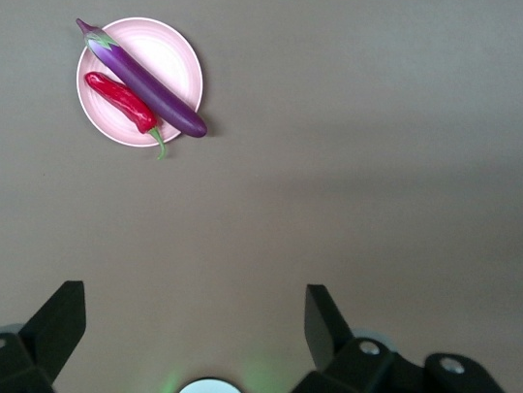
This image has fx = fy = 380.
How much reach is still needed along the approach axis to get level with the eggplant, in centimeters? ~40.6 cm
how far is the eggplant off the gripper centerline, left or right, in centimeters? 10.2 cm left
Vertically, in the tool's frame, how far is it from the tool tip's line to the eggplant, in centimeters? 15.2 cm up
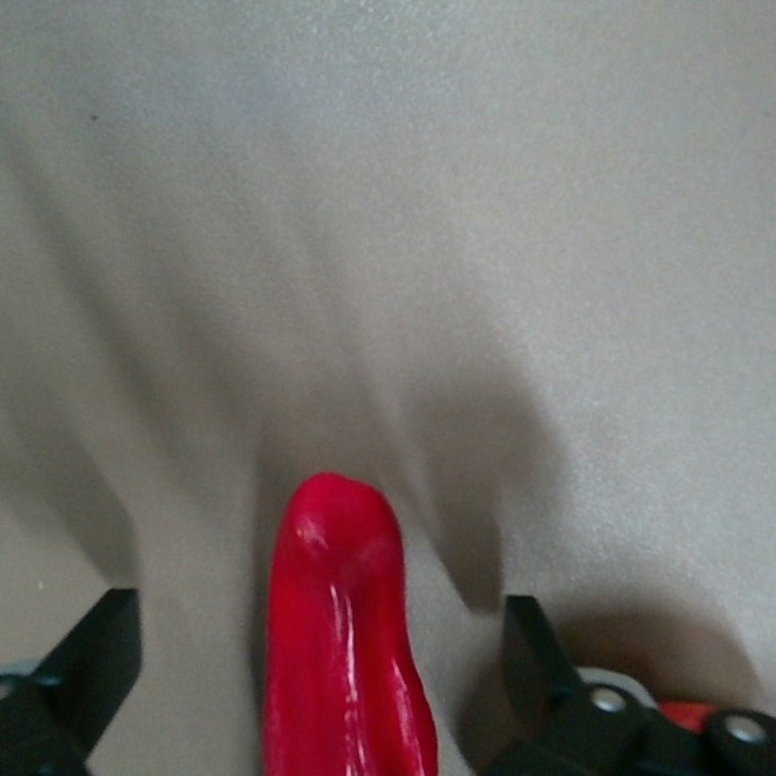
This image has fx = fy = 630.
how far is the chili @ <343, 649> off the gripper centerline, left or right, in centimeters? 0.6 cm right
